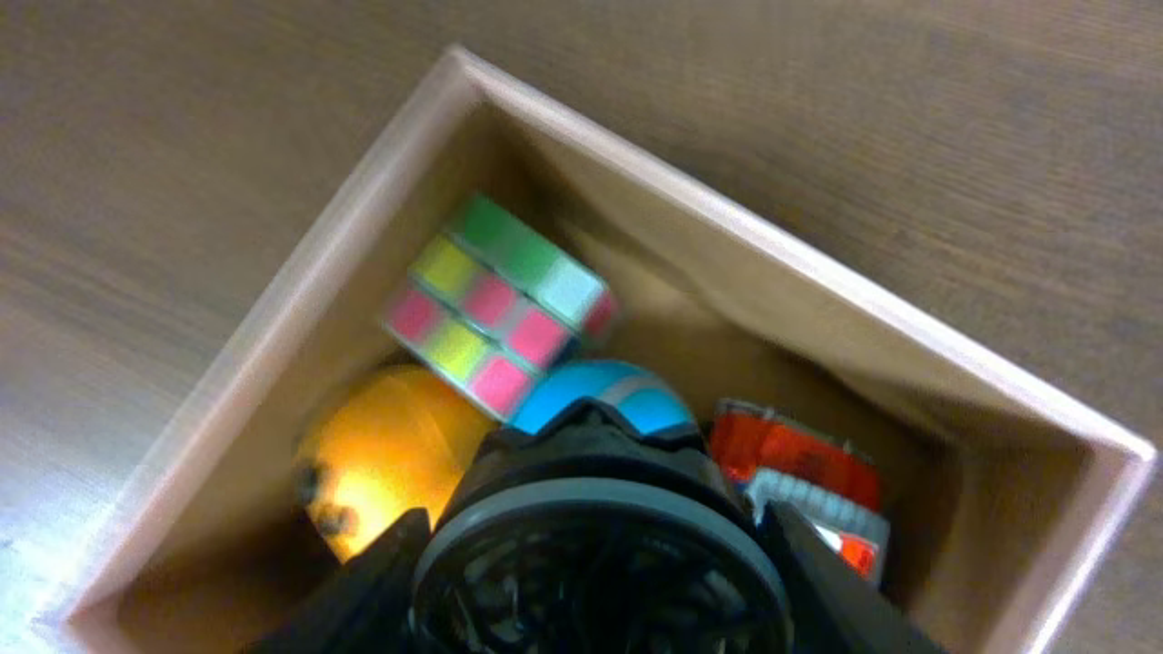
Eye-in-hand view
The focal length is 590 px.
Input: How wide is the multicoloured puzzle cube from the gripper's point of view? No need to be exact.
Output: I'd estimate 0.06 meters.
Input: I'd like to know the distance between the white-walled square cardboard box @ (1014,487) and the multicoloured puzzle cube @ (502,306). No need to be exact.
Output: My estimate is 0.15 meters.
